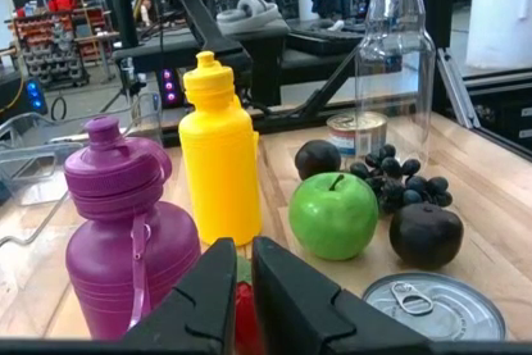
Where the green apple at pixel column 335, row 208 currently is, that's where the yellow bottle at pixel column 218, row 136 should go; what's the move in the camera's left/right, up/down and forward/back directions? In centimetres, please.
10.1 centimetres to the right, then 6.4 centimetres down, then 2.1 centimetres back
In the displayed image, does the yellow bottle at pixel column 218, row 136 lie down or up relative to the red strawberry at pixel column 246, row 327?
Up
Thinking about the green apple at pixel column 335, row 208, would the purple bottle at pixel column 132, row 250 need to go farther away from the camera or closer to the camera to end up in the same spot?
Farther
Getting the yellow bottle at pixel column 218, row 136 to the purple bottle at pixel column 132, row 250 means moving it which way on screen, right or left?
Left
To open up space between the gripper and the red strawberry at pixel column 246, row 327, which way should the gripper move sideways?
Left
